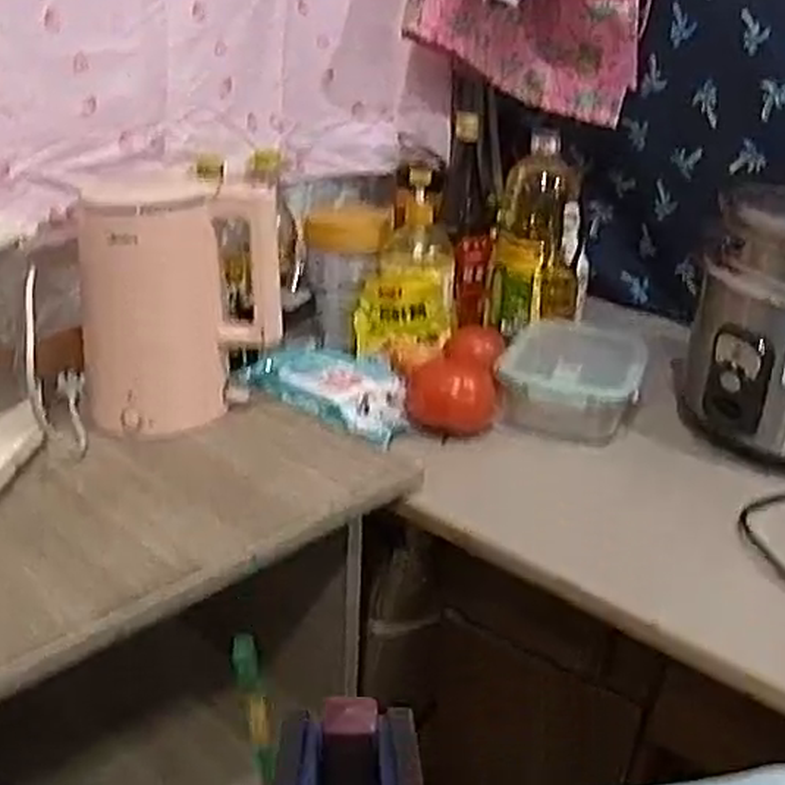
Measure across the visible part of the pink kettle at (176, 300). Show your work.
Real size ≈ 18.7 cm
Edge pixels: (82, 304), (280, 297)
Size in the image = √((280 - 82)² + (304 - 297)²) = 198 px
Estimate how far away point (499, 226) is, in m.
1.075
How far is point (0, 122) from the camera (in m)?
0.781
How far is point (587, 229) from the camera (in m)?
1.307
